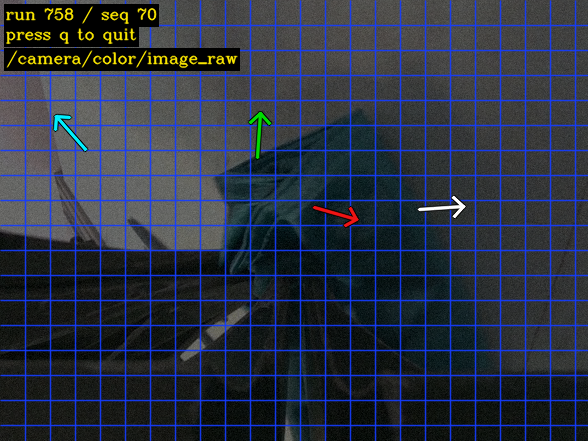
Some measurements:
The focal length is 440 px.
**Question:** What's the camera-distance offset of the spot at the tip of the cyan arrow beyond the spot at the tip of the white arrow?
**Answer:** 46.2 cm

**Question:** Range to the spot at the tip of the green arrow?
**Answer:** 17.6 cm

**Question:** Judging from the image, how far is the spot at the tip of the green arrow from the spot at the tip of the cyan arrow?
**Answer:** 50.1 cm

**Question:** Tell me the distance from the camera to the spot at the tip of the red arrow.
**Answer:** 12.4 cm

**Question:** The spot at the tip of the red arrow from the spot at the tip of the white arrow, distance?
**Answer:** 2.9 cm

